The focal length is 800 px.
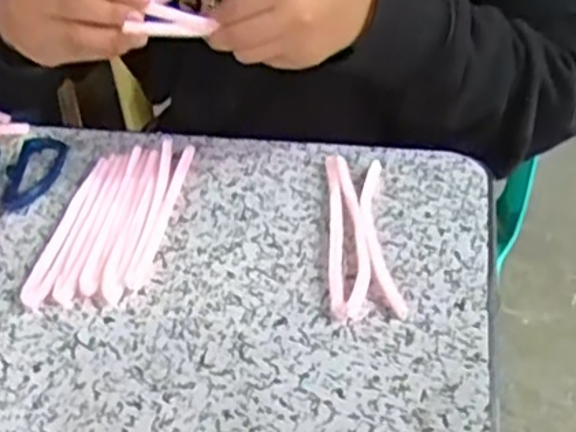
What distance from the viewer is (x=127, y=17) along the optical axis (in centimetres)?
45.5

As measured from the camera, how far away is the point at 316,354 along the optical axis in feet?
1.325

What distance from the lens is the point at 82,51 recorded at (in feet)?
1.513

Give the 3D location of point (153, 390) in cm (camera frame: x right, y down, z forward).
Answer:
(-6.6, 8.5, 38.9)

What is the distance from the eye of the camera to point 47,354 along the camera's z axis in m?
0.410

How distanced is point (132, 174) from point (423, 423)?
0.850ft

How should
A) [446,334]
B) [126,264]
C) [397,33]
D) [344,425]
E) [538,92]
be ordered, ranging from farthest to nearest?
[538,92] > [397,33] > [126,264] > [446,334] > [344,425]

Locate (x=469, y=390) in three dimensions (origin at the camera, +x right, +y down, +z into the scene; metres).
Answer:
(0.086, 0.083, 0.381)

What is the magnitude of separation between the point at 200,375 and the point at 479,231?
0.620 feet

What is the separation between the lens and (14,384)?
15.53 inches

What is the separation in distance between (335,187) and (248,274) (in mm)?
91

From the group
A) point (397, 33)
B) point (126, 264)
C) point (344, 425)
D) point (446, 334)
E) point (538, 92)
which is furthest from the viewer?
point (538, 92)

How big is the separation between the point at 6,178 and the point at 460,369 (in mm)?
325

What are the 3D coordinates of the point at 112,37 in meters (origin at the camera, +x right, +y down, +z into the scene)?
(-0.100, -0.102, 0.452)

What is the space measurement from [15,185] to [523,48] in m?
0.362

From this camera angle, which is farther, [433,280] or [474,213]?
[474,213]

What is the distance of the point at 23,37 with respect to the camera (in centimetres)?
47.1

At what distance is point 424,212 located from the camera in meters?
0.494

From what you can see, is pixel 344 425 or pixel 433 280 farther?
pixel 433 280

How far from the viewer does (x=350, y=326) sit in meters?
0.419

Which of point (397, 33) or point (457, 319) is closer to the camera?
point (457, 319)

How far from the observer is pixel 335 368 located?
0.397 m

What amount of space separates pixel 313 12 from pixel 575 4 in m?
0.221
